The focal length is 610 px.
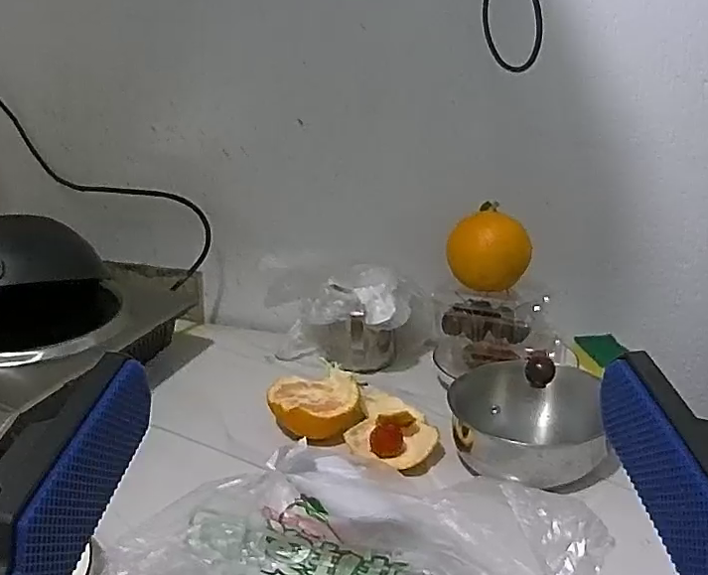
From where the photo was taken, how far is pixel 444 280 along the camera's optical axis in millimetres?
814

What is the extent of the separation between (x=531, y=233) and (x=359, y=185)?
235mm

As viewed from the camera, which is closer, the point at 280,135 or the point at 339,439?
the point at 339,439

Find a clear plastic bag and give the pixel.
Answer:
[483,546]

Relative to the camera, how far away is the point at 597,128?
2.352 ft

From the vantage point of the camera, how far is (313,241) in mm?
834

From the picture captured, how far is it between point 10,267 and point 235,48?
41.6 cm

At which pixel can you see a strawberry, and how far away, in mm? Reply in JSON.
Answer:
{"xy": [383, 439], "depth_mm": 576}

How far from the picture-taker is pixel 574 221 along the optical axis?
75.9 cm

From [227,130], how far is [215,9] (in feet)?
0.561

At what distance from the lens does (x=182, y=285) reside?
2.671 ft

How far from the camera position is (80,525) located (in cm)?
8.8

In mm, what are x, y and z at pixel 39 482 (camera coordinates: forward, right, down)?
(80, -47, 31)

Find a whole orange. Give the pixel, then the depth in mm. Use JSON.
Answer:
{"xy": [488, 250], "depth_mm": 637}

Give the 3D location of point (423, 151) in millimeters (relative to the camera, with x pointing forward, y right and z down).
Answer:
(768, 89, -174)

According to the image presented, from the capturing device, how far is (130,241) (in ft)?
2.923

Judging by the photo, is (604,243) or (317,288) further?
(317,288)

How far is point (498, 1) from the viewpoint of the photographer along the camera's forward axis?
691 mm

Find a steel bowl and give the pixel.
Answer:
[533,433]

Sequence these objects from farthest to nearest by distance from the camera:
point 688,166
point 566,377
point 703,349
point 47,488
point 703,349, point 688,166, point 566,377, point 47,488

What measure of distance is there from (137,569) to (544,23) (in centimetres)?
72.9
